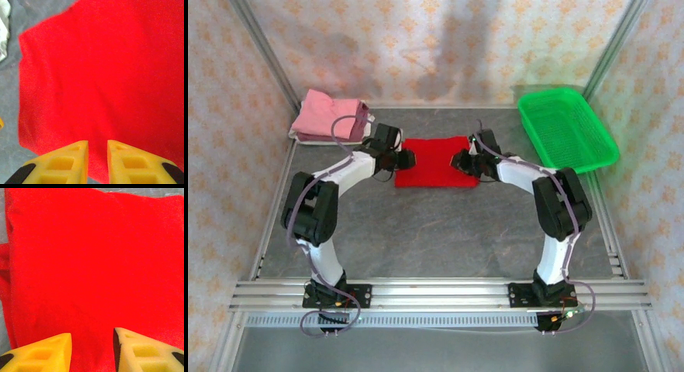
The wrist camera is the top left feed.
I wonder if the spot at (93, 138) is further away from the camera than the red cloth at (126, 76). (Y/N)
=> Y
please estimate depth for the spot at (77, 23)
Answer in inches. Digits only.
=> 7.9
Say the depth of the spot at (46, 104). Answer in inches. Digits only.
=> 9.3
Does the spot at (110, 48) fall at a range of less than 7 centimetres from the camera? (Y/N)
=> N
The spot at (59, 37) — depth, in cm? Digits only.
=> 22.3
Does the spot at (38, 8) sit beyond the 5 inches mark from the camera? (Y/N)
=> Y
